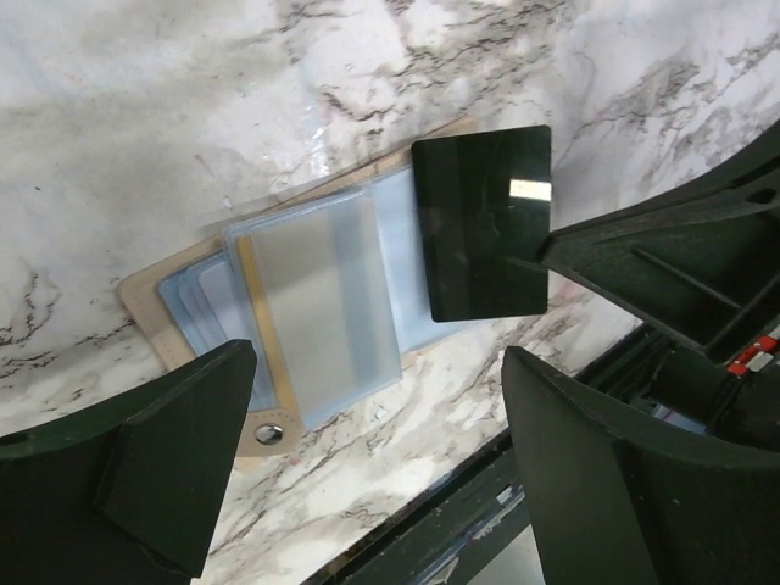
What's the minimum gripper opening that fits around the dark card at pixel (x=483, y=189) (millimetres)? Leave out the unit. 52
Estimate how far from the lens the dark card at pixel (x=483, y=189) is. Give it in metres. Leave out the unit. 0.193
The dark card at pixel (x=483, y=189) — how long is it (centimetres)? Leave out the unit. 8.0
